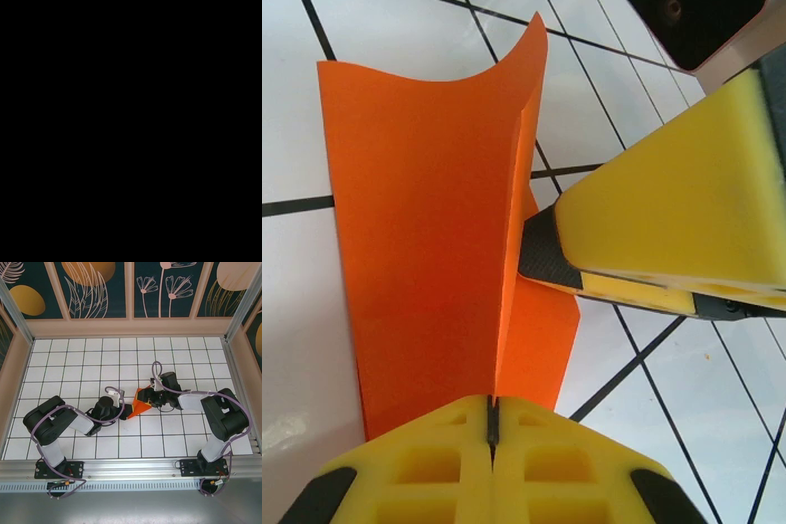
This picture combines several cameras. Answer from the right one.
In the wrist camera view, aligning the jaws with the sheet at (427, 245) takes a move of 21 millimetres left and 12 millimetres up.
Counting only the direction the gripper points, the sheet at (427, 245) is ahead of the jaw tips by 63 millimetres.
